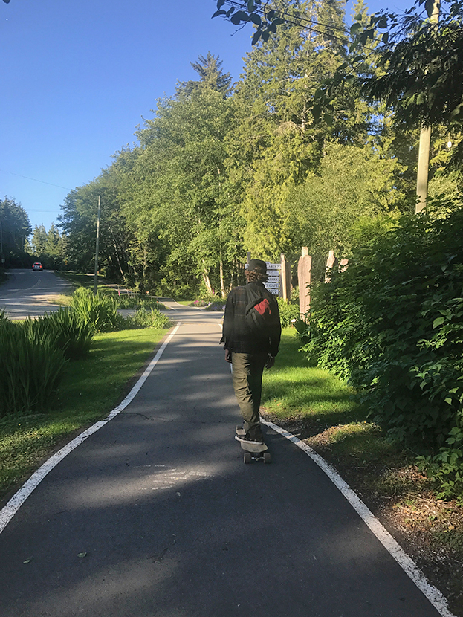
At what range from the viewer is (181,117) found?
46.0 metres

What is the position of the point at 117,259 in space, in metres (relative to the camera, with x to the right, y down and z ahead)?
(-16.83, -7.26, 73.02)

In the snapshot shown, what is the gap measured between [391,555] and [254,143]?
37.1m

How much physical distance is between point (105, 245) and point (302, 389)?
223ft

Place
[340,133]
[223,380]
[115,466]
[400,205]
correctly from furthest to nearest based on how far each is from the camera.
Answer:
[340,133] → [400,205] → [223,380] → [115,466]

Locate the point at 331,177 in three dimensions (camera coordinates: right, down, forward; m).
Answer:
(5.19, -6.84, 25.99)

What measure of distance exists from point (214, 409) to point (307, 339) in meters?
5.91

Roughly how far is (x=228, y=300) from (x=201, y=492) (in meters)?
2.01

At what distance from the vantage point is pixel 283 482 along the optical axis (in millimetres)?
4719

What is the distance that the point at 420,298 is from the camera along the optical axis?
5.45 metres

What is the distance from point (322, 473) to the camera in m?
5.00

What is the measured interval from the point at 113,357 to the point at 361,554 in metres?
10.3

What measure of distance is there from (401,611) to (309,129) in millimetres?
34535

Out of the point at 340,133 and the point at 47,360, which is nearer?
the point at 47,360

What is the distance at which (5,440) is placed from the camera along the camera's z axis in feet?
20.0

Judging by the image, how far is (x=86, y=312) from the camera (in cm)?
1810

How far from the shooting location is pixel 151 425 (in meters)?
6.63

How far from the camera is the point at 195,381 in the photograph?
31.6 feet

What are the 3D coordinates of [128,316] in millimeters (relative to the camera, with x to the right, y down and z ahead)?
(-4613, 350, 22159)

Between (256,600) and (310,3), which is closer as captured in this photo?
(256,600)

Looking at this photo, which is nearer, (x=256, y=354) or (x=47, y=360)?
(x=256, y=354)

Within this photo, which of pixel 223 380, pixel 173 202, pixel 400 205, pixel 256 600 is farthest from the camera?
pixel 173 202

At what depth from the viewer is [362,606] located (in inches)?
112
